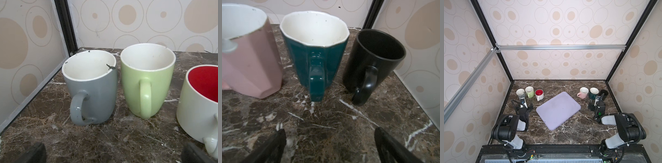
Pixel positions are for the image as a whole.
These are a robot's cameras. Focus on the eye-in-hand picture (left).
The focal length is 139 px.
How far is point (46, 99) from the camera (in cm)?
30.2
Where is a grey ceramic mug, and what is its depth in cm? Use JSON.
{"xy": [90, 87], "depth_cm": 18.0}
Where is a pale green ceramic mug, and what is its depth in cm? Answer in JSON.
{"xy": [147, 80], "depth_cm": 18.0}
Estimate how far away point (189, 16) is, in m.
0.413
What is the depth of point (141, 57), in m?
0.251
